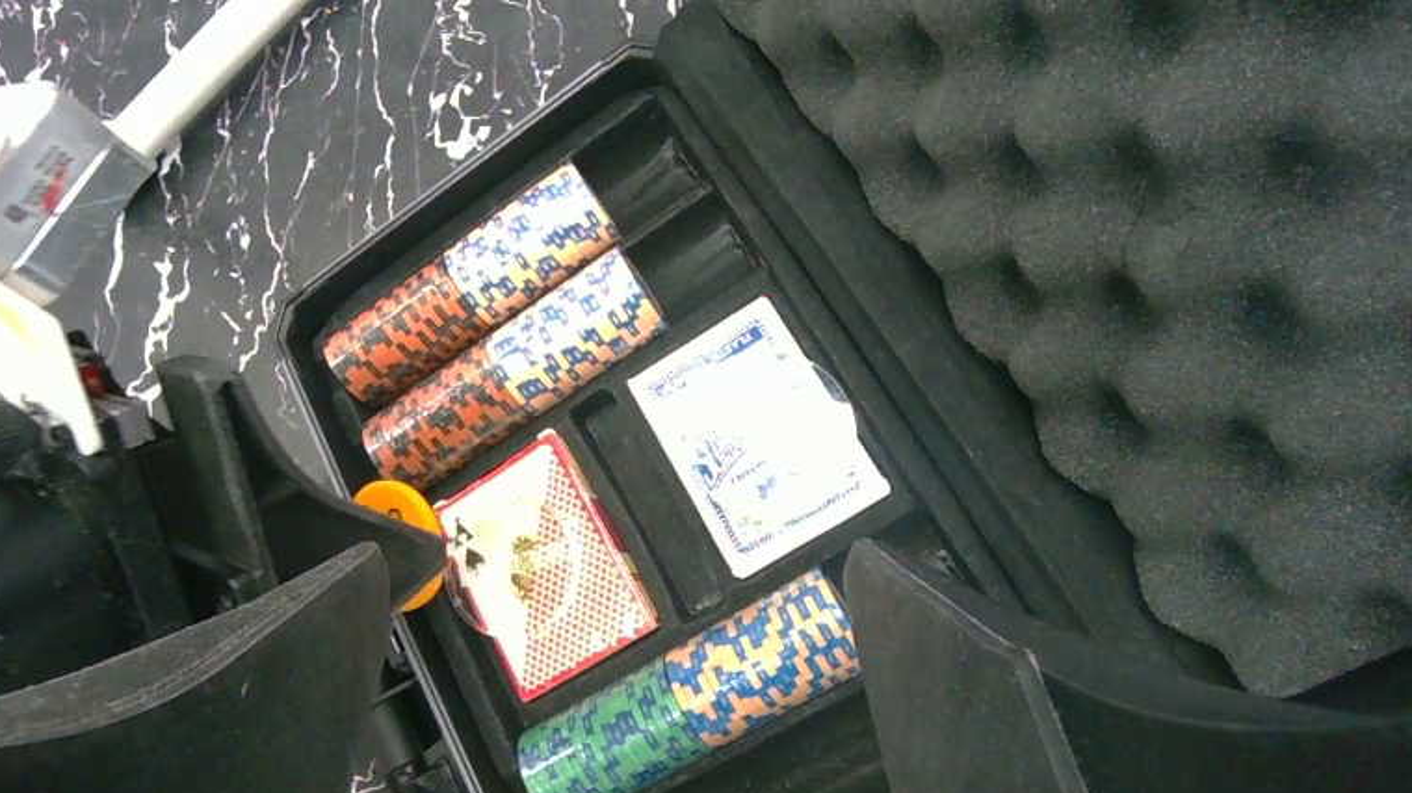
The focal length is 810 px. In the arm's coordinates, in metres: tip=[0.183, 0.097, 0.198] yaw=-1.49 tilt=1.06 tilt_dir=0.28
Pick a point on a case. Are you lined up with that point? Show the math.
Case: at (729, 194)
Going straight down, the gripper lands at: (762, 566)
Error right in the picture: about -0.006 m
Error up in the picture: about 0.142 m
Picture right, in the arm's axes = (cos(yaw), sin(yaw)) = (cos(-1.49), sin(-1.49)) = (0.081, -0.997)
Picture up, in the arm's axes = (-sin(yaw), cos(yaw)) = (0.997, 0.081)
Move = error right * picture right + error up * picture up = -0.006 * (0.081, -0.997) + 0.142 * (0.997, 0.081) = (0.141, 0.017) m
New position = tip + move = (0.183, 0.097) + (0.141, 0.017) = (0.324, 0.114) m
Length of the move = sqrt(0.141^2 + 0.017^2) = 0.142 m
Lined up (within 0.02 m)? 0.142 >= 0.02, so no
